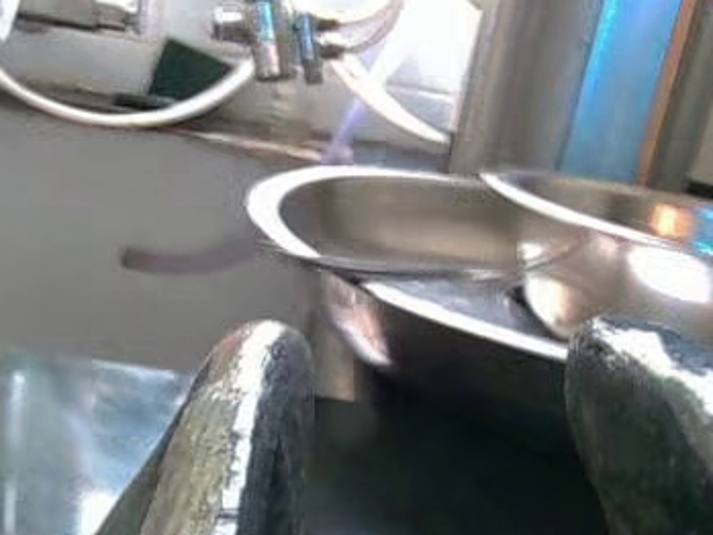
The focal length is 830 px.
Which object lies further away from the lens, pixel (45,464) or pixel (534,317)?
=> pixel (534,317)
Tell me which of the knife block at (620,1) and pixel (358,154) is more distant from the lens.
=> pixel (358,154)
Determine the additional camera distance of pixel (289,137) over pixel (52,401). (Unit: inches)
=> 16.9 in
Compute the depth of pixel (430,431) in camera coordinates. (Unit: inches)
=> 7.2 in
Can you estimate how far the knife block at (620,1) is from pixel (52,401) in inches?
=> 11.6 in
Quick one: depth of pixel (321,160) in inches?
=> 22.7 in
